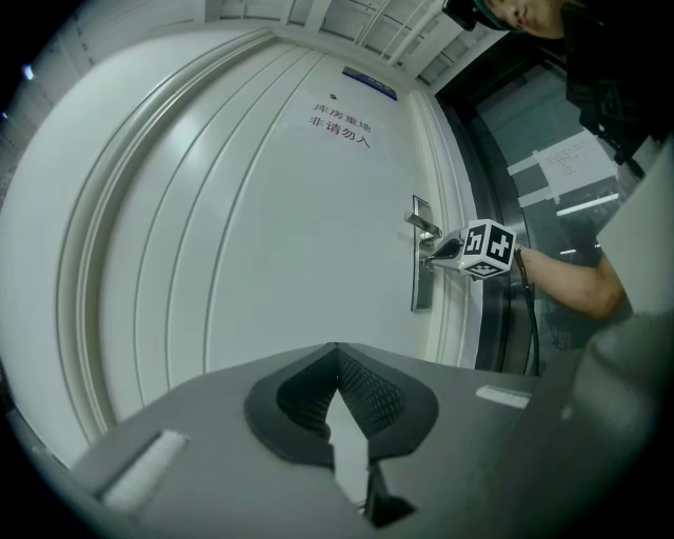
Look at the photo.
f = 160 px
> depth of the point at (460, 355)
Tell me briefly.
36.4 cm from the camera.
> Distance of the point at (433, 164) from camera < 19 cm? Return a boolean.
false
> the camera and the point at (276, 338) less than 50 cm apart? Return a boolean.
true
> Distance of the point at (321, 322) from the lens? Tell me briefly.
Maybe 29.9 cm.
